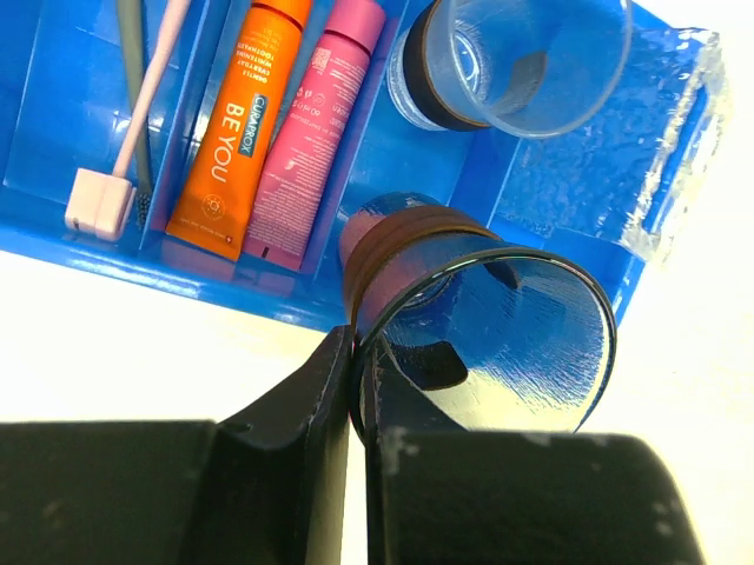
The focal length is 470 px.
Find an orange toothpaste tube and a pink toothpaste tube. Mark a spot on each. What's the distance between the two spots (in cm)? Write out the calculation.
Orange toothpaste tube: pixel (213, 211), depth: about 25.1 cm
Pink toothpaste tube: pixel (302, 153), depth: about 24.9 cm
Gap in the image plane: about 5.7 cm
Depth gap = 25.1 - 24.9 = 0.2 cm
Straight-line distance = sqrt(gap in the image plane^2 + depth gap^2) = sqrt(5.7^2 + 0.2^2) = 5.7 cm
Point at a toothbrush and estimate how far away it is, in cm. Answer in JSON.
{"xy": [100, 200], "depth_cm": 19.8}
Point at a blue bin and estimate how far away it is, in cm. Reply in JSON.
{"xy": [563, 194], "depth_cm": 23.6}
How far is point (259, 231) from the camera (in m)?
0.27
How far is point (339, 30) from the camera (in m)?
0.23
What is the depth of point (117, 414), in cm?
28.9
